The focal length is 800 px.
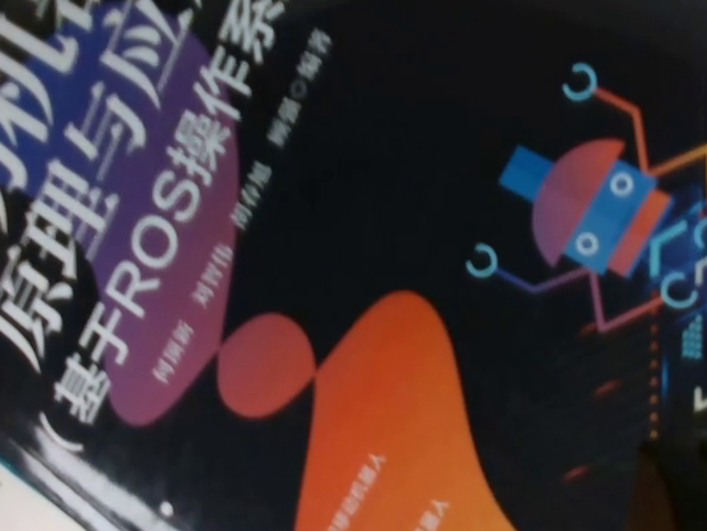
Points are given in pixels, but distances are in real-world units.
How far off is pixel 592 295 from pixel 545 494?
41 millimetres

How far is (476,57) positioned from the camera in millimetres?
167

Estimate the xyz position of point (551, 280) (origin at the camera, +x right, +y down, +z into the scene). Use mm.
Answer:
(40, 3, 160)

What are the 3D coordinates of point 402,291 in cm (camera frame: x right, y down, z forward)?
(1.1, 0.6, 17.3)

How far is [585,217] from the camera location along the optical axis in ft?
0.52

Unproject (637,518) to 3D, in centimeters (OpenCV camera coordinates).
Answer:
(4.0, 3.6, 11.3)

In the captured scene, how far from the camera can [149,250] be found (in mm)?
201

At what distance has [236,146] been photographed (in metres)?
0.19

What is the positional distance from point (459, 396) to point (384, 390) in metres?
0.02

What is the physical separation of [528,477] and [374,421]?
0.04 meters

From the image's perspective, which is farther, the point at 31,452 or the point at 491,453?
the point at 31,452

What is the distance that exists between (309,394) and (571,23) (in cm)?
9.6

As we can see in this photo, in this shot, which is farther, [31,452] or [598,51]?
[31,452]

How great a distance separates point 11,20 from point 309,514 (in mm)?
149

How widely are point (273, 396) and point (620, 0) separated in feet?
0.36

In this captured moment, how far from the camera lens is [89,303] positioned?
20.9 centimetres

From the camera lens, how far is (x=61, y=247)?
21.2cm

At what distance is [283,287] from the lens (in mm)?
185

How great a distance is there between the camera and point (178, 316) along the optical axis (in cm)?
19.7

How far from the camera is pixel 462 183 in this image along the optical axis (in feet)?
0.55
